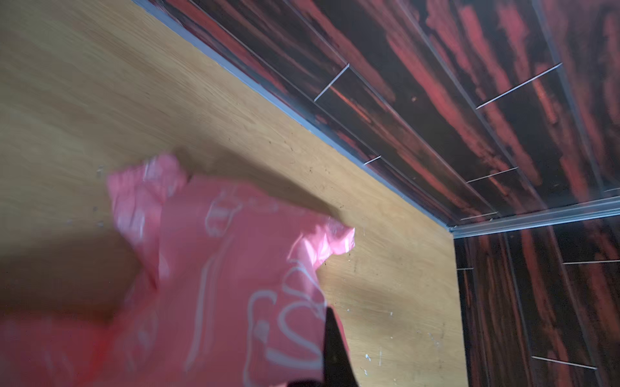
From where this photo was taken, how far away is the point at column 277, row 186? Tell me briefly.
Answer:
424 mm or so.
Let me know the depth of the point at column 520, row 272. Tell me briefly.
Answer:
Roughly 642 mm from the viewpoint.
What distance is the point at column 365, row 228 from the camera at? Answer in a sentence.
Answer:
Its depth is about 555 mm.
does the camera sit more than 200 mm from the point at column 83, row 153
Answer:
Yes
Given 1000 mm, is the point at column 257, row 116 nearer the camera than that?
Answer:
Yes
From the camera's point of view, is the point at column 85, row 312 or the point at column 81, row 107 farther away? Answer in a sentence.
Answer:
That would be the point at column 81, row 107.
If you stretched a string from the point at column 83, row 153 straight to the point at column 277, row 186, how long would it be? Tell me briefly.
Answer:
About 268 mm apart.
